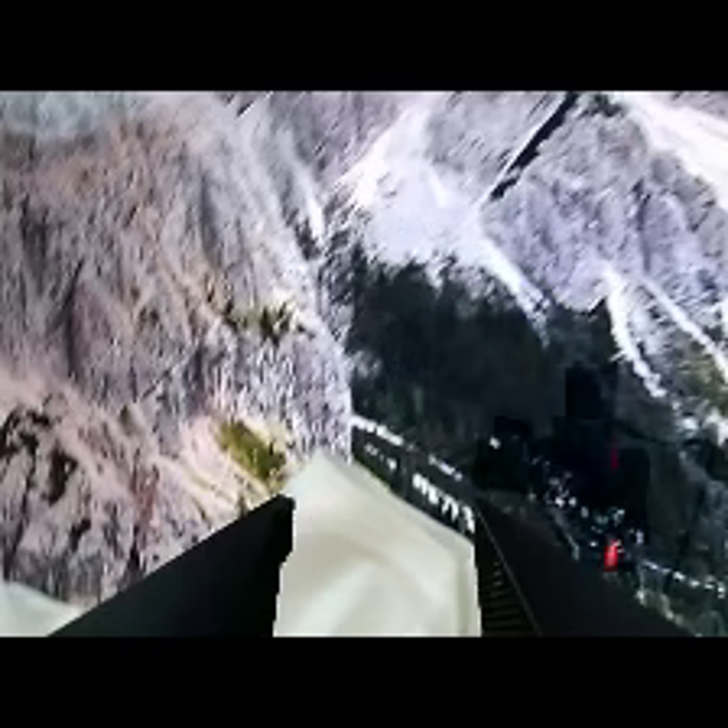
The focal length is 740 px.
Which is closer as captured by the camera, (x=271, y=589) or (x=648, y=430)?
(x=271, y=589)

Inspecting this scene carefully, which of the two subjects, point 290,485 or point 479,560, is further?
point 290,485

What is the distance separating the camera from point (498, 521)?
149 millimetres

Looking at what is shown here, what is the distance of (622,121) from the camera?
328 mm

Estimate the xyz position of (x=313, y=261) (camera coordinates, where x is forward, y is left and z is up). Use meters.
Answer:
(0.369, 0.004, 0.070)

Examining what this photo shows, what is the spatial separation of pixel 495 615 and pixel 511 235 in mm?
239

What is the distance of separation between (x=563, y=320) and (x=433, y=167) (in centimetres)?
9.4

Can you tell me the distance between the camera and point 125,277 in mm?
399

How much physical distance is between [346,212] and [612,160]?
0.122m

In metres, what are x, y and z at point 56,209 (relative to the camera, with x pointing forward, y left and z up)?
(0.409, 0.144, 0.106)

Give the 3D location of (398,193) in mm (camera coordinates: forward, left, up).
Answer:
(356, -37, 100)

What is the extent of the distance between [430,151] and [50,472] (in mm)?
264

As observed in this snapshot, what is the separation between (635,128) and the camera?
12.87 inches

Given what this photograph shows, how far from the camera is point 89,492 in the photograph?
410mm

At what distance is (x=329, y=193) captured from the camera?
0.366 metres

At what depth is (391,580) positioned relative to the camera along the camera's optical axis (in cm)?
33.8

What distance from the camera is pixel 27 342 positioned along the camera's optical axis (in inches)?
16.44

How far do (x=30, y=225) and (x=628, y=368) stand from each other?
0.319 m

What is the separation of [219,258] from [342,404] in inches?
3.91

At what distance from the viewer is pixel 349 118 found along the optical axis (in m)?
0.362
